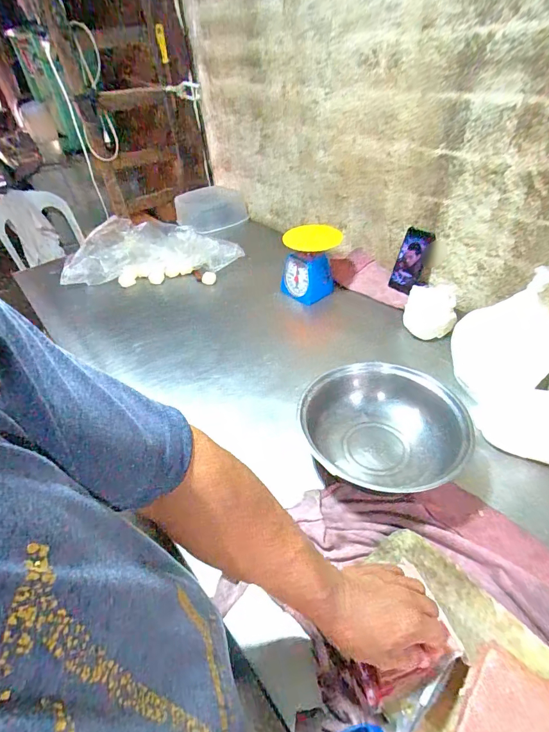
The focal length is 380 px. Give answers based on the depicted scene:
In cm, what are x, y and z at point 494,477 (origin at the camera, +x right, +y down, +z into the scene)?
(36.9, 18.8, 64.2)

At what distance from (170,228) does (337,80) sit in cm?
62.7

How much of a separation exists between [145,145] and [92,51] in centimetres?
37.6

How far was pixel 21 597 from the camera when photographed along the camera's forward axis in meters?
0.15

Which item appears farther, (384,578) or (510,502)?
(510,502)

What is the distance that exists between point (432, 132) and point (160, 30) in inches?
33.93

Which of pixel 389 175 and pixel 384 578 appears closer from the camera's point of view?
pixel 384 578

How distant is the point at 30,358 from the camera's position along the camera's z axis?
0.21 metres

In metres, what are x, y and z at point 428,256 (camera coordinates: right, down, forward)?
(0.401, -0.287, 0.993)

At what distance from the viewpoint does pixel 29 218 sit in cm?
220.9

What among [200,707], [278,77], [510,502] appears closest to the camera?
[200,707]

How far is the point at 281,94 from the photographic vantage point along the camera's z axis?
1118 mm

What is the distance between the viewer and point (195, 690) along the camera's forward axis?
0.870ft

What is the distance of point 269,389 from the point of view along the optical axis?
85.0 centimetres

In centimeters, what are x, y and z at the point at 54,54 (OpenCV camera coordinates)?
(-76.2, -108.1, 130.6)

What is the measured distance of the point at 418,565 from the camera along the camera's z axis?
1.706 ft

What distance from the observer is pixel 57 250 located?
2.31 meters

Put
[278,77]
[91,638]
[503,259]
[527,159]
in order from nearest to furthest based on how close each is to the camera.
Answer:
[91,638] → [527,159] → [503,259] → [278,77]

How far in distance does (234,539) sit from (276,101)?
1.26m

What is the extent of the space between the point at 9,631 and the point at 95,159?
1835 mm

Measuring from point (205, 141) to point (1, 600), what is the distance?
1.68 m

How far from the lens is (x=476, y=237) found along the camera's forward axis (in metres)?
0.90
